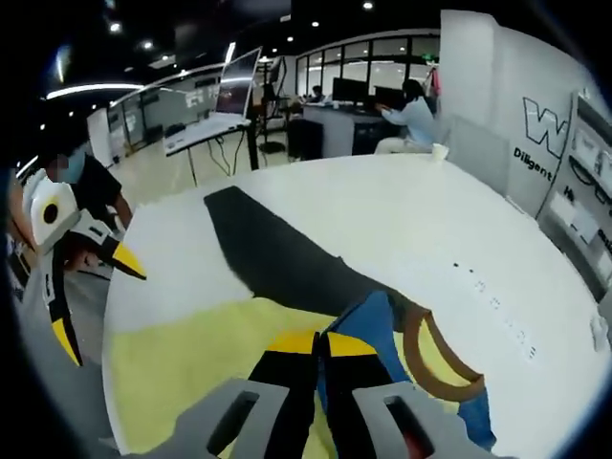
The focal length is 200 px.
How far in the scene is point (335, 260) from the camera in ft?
0.921

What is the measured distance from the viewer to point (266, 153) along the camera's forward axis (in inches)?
115.10

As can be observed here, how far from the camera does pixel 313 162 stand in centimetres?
57.2

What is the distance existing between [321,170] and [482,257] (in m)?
0.442

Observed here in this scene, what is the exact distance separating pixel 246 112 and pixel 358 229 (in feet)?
1.481

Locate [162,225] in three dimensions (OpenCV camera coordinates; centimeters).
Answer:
(-33.0, -3.1, 33.9)

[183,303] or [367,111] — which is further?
[367,111]

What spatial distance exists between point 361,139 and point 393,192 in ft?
5.722

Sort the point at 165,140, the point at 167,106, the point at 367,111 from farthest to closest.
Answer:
the point at 167,106 → the point at 367,111 → the point at 165,140

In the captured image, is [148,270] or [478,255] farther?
[478,255]

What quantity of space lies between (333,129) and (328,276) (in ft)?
7.268

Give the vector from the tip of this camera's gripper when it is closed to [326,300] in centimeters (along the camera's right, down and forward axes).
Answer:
(0.0, 1.7, 10.5)

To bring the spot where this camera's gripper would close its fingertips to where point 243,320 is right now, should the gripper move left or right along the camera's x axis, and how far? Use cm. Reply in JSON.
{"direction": "left", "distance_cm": 9.5}

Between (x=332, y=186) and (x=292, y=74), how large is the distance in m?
6.275

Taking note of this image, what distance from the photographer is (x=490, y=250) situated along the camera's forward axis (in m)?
0.312

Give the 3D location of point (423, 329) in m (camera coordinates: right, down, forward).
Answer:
(0.126, 0.107, 0.200)

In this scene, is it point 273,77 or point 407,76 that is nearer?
point 273,77

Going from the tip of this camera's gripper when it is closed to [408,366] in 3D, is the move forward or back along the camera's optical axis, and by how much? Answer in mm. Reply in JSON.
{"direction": "forward", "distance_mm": 41}

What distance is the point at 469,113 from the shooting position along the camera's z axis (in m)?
1.410

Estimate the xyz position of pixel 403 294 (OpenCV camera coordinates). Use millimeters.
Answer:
(113, 72, 244)

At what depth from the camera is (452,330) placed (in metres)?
0.198

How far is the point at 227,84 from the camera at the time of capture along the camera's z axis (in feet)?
1.742

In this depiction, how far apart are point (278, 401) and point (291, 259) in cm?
23.6

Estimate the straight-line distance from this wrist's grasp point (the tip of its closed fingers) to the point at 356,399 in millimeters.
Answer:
80

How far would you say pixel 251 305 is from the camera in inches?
8.60

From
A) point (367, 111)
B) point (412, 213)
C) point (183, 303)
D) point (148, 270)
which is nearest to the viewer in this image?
point (183, 303)

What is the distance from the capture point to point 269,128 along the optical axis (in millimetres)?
3586
